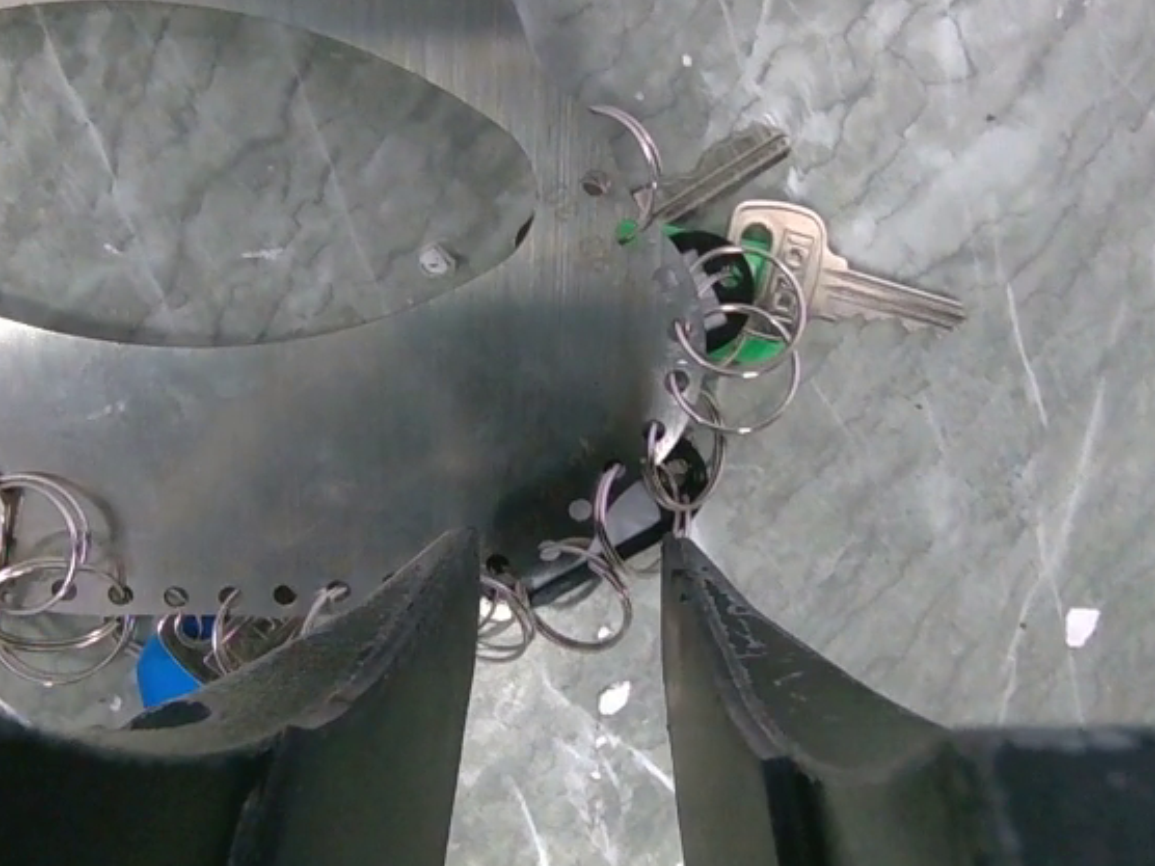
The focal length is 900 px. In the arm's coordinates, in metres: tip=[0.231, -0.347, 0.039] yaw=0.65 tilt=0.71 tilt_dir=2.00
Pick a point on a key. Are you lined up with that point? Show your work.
Key: pixel (850, 295)
Where the gripper would land if lowered vertically: (554, 518)
Offset right in the picture ≈ 0.057 m
Offset up in the picture ≈ 0.041 m
Picture right, in the arm's axes = (cos(yaw), sin(yaw)) = (cos(0.65), sin(0.65)) = (0.796, 0.605)
Picture up, in the arm's axes = (-sin(yaw), cos(yaw)) = (-0.605, 0.796)
Move = offset right × picture right + offset up × picture up = 0.057 × (0.796, 0.605) + 0.041 × (-0.605, 0.796) = (0.021, 0.067) m
New position = tip + move = (0.231, -0.347) + (0.021, 0.067) = (0.252, -0.280) m
Length of the move = √(0.021² + 0.067²) = 0.070 m
Lined up (within 0.02 m)? 0.070 ≥ 0.02, so no
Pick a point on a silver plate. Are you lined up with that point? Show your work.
Silver plate: pixel (293, 455)
Where the gripper would land if lowered vertically: (554, 518)
Offset right in the picture ≈ -0.046 m
Offset up in the picture ≈ 0.012 m
Picture right, in the arm's axes = (cos(yaw), sin(yaw)) = (cos(0.65), sin(0.65)) = (0.796, 0.605)
Picture up, in the arm's axes = (-sin(yaw), cos(yaw)) = (-0.605, 0.796)
Move = offset right × picture right + offset up × picture up = -0.046 × (0.796, 0.605) + 0.012 × (-0.605, 0.796) = (-0.044, -0.018) m
New position = tip + move = (0.231, -0.347) + (-0.044, -0.018) = (0.187, -0.365) m
Length of the move = √((-0.044)² + (-0.018)²) = 0.048 m
Lined up (within 0.02 m)? 0.048 ≥ 0.02, so no
